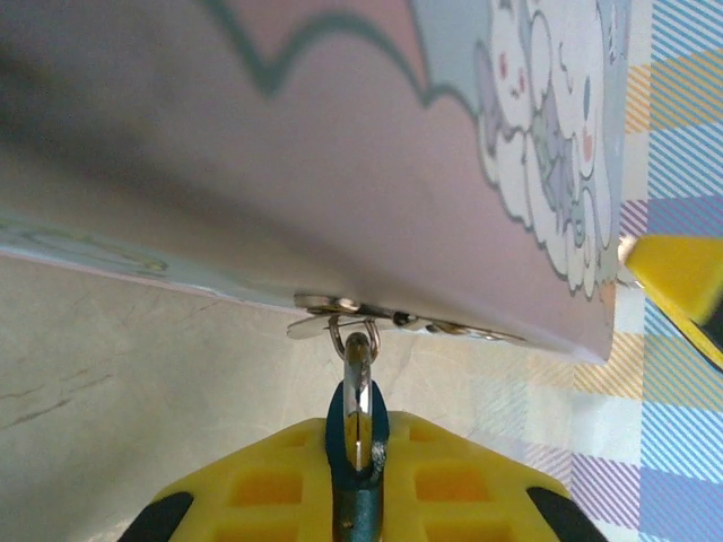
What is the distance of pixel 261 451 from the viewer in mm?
74

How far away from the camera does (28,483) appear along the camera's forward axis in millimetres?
74

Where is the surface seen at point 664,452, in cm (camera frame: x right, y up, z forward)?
(40.1, -23.3, 56.8)

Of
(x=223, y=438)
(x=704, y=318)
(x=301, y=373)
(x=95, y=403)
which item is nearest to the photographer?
(x=95, y=403)

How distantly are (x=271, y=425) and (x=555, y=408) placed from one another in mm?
429

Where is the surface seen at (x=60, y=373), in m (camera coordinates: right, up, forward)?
(-0.052, -0.018, 0.078)

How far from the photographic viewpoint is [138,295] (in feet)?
0.293

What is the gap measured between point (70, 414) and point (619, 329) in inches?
25.99

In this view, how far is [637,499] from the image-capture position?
1.921ft

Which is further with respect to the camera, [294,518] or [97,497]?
[97,497]

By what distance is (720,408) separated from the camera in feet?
1.764

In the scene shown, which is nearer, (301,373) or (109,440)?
(109,440)

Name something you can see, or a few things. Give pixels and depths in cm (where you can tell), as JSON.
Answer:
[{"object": "silver shackle", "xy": [356, 374], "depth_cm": 7.8}, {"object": "hasp", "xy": [353, 330]}, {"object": "padlock", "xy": [358, 451], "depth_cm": 7.4}]

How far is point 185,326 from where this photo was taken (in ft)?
0.324

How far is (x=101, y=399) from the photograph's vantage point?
8.4 cm

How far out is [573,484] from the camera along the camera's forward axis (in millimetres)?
628

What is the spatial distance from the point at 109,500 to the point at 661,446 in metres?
0.684
